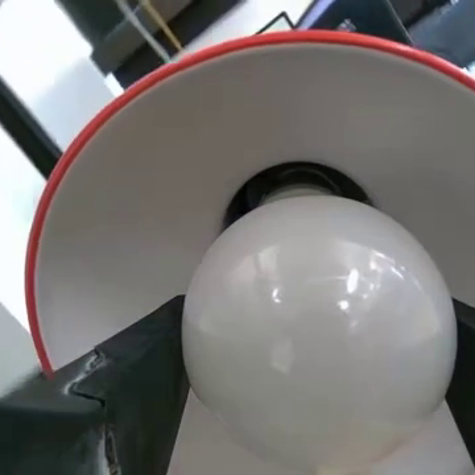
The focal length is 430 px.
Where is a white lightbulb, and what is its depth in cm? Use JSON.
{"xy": [318, 330], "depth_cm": 7.9}
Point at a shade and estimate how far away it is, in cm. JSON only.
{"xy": [107, 172], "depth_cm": 11.1}
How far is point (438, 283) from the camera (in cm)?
8.7
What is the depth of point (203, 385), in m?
0.084
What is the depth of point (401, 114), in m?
0.105
